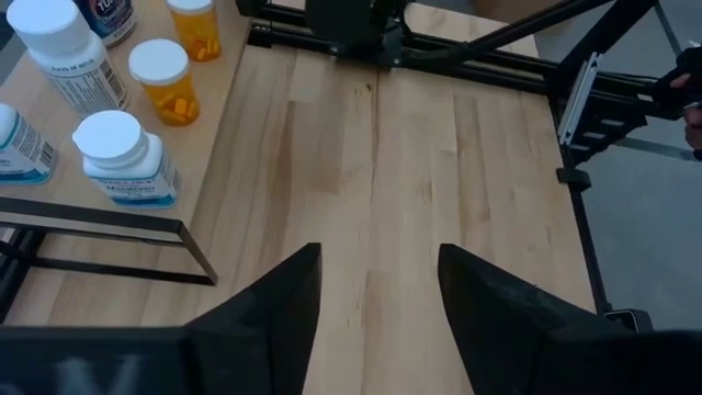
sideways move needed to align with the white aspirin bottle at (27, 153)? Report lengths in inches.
10.1 inches left.
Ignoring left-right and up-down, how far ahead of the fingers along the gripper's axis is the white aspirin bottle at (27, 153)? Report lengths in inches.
Approx. 6.4 inches.
